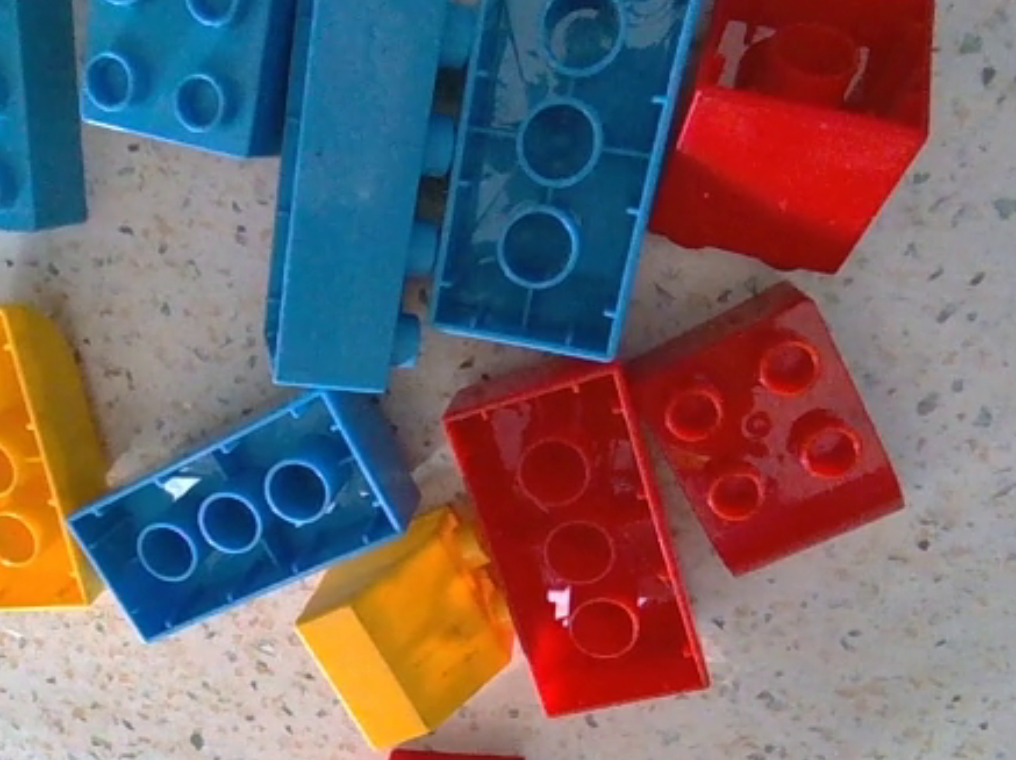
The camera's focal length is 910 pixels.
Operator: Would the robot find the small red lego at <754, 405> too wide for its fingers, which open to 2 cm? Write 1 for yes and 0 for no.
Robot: 1
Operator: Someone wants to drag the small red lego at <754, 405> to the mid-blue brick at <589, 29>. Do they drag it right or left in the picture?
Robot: Left.
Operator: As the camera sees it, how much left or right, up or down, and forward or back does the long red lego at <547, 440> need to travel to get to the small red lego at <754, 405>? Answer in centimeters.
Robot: Right by 3.4 cm, then up by 0.5 cm, then back by 0.6 cm.
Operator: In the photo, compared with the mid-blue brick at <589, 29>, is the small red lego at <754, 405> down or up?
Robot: Down.
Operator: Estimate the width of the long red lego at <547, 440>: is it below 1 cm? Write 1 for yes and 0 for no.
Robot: 0
